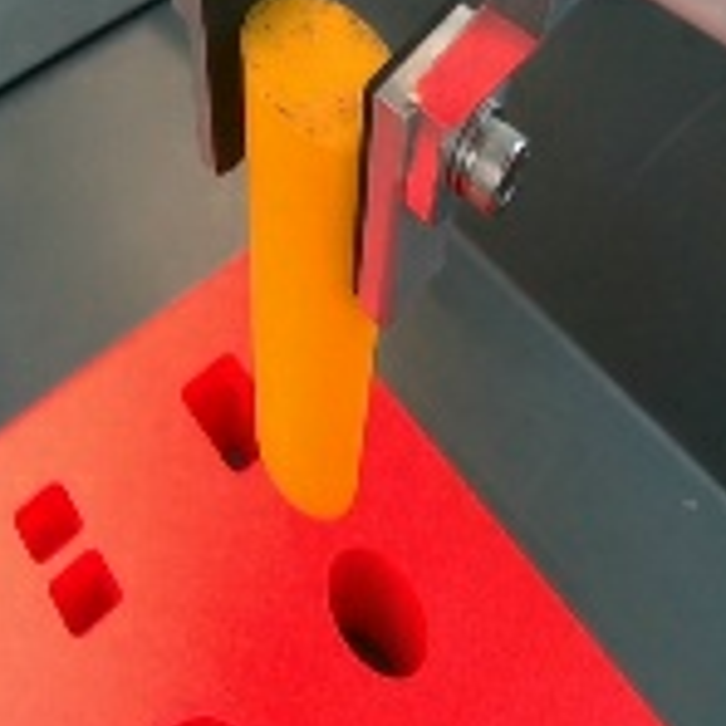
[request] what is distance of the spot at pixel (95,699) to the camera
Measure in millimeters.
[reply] 222 millimeters
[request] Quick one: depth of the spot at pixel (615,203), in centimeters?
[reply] 33.2 centimeters
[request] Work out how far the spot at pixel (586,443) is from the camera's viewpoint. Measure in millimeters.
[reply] 346 millimeters
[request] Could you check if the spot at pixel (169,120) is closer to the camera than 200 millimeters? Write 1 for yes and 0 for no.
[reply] 0
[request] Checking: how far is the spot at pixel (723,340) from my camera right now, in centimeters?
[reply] 32.1 centimeters
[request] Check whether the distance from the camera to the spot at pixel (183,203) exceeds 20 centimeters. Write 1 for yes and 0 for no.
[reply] 1
